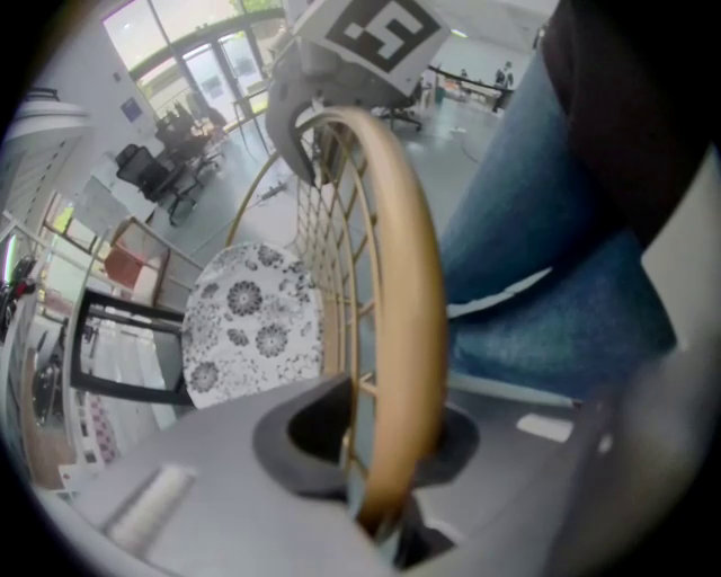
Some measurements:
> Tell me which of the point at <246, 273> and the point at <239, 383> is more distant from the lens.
point at <246, 273>
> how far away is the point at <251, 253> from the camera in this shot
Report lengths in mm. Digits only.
352
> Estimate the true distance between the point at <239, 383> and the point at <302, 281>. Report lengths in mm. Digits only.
258
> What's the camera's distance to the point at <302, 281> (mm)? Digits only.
338
